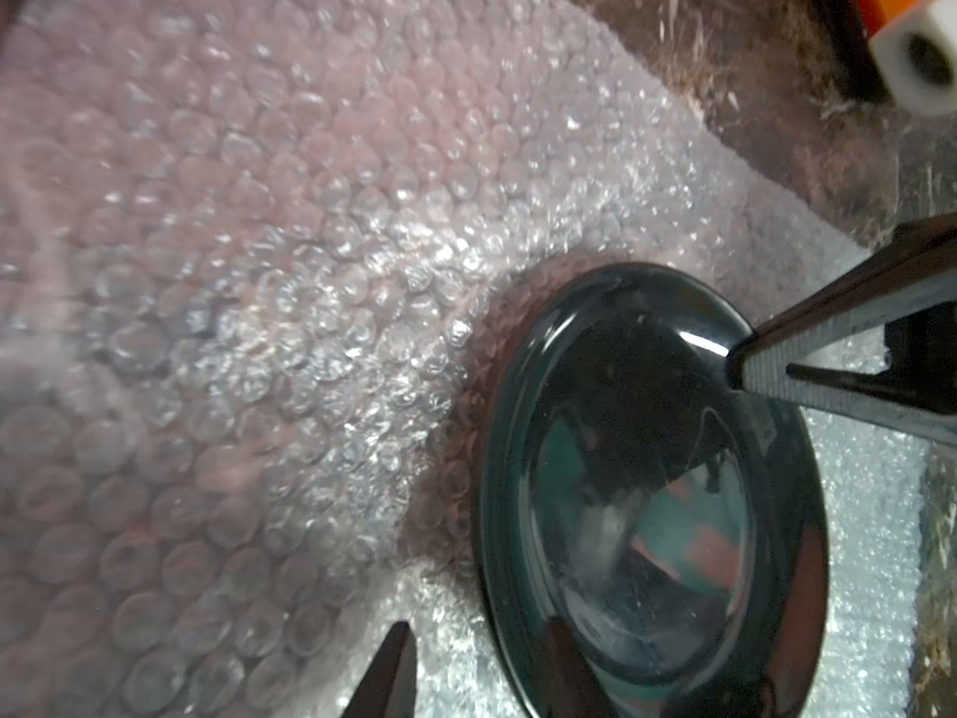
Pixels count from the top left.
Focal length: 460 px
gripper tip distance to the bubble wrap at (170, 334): 9.1 cm
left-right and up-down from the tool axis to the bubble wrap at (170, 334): left: 6.8 cm / up: 5.1 cm
